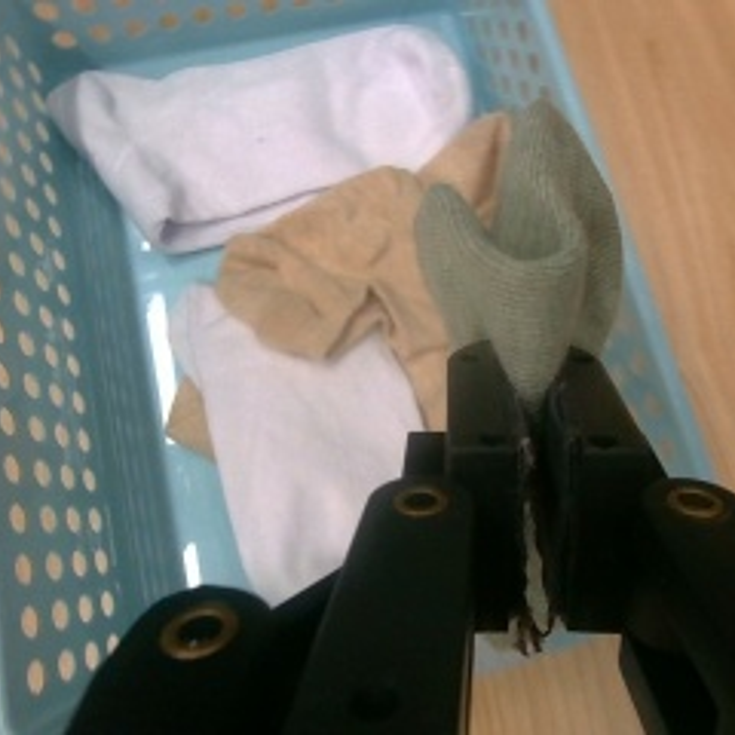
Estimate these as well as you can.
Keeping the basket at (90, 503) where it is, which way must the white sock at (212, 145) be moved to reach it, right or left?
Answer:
Left
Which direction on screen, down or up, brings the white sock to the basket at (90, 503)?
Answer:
Down
